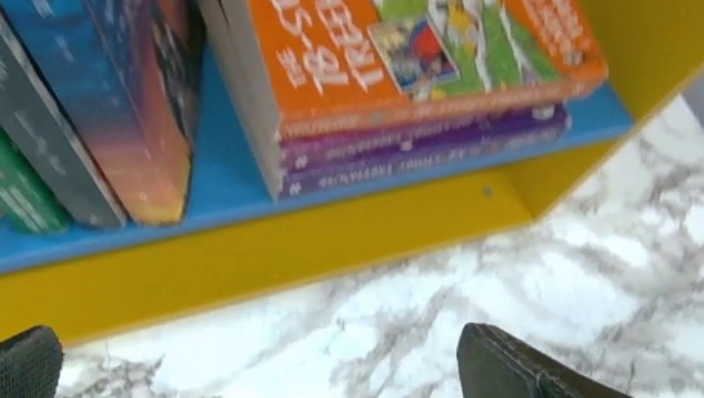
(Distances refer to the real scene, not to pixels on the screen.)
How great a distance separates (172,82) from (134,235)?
0.078 metres

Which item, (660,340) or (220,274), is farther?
(660,340)

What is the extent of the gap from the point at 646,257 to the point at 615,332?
91 mm

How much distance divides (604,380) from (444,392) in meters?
0.139

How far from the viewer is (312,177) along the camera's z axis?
35.3 cm

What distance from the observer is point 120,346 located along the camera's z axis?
0.433 meters

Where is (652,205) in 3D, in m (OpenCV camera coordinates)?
(0.280, 0.007, 0.653)

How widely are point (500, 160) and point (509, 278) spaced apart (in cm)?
16.0

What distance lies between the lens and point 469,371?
0.144 metres

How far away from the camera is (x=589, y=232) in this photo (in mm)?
611

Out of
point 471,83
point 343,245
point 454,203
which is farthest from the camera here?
point 454,203

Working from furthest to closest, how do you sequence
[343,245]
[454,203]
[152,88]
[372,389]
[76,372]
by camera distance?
[454,203] > [343,245] > [372,389] > [76,372] > [152,88]

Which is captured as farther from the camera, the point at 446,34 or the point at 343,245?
the point at 343,245

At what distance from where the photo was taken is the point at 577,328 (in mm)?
553

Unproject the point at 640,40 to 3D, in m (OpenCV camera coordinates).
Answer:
(0.188, -0.103, 0.465)

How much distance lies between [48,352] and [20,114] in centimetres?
13.3

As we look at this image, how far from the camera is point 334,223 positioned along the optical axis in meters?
0.524

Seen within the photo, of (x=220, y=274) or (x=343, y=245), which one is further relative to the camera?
(x=343, y=245)

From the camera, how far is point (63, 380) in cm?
41.0

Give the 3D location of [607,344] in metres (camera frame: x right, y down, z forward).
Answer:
(0.207, 0.120, 0.554)

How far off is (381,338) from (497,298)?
0.108m

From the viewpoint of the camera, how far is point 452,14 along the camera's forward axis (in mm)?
365

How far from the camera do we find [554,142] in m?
0.444
